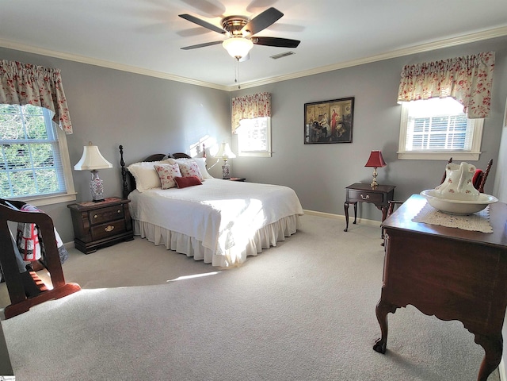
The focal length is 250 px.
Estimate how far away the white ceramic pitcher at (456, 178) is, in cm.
142.1
